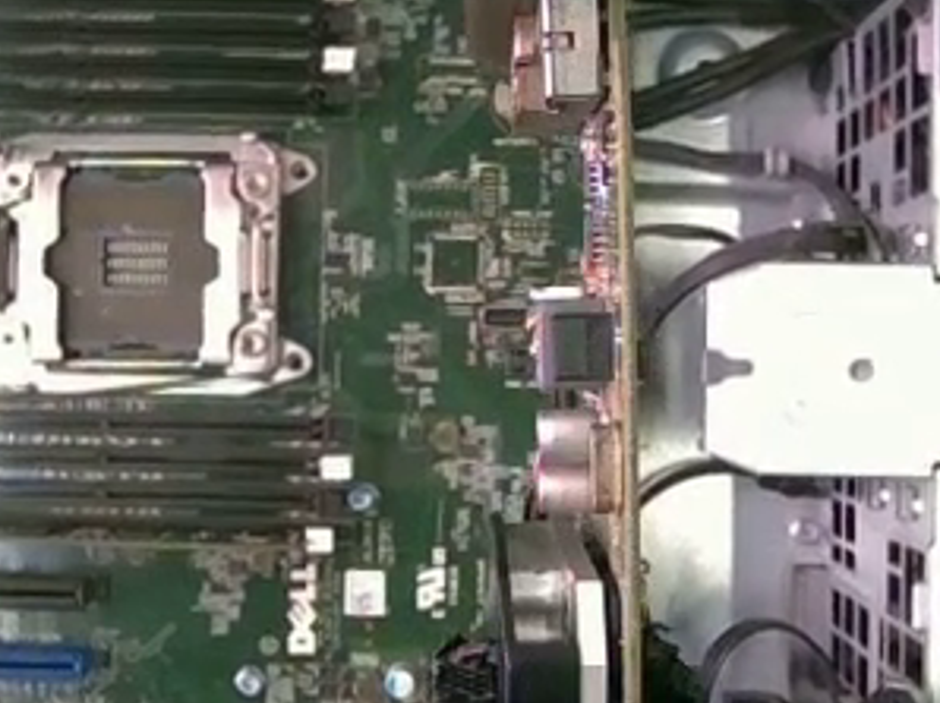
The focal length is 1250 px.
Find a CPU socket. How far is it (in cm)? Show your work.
Position in the image: (140, 241)
Edge pixels: (140, 133), (140, 389)
Apparent size = 389 − 133 = 256 px
True size ≈ 7.5 cm
Distance = focal length × true size / apparent size = 1250 × 7.5 / 256 = 36.6 cm
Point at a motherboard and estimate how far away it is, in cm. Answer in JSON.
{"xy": [83, 446], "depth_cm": 35.9}
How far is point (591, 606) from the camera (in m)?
0.134
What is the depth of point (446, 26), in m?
0.368
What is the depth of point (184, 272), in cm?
36.0
